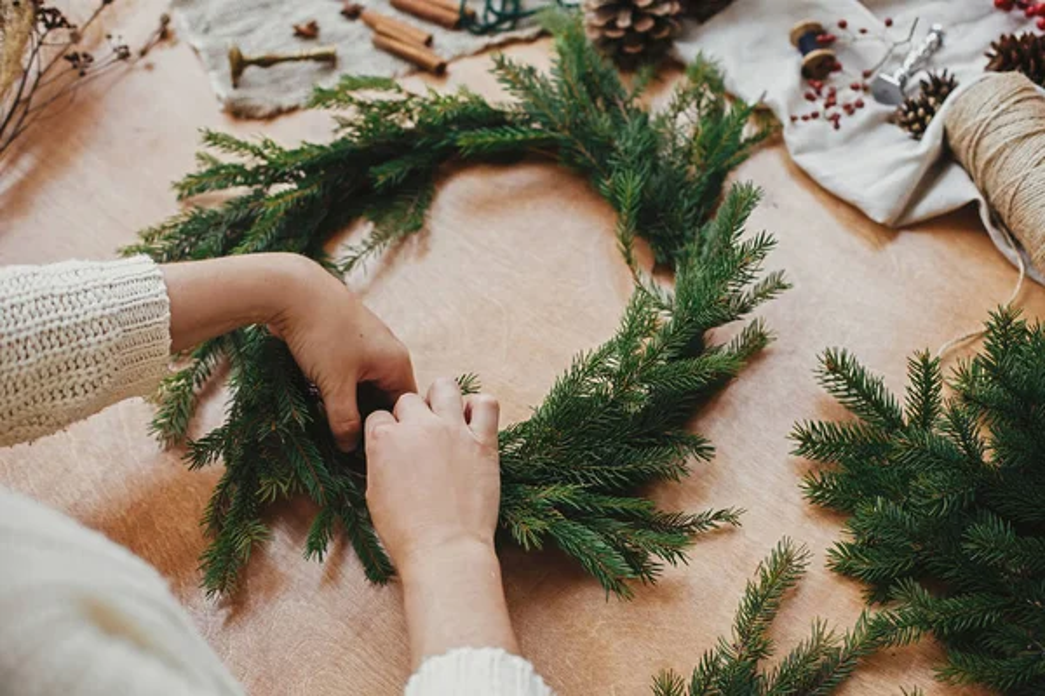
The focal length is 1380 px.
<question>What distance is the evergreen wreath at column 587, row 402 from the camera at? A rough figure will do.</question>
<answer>83 cm</answer>
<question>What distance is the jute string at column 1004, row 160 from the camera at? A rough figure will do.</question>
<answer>92 cm</answer>
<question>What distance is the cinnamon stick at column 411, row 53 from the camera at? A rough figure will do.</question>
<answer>105 cm</answer>
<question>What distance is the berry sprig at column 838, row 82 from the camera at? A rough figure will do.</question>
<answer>102 cm</answer>
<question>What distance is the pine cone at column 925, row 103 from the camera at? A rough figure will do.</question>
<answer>98 cm</answer>
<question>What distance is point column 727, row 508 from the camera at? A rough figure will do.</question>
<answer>83 cm</answer>
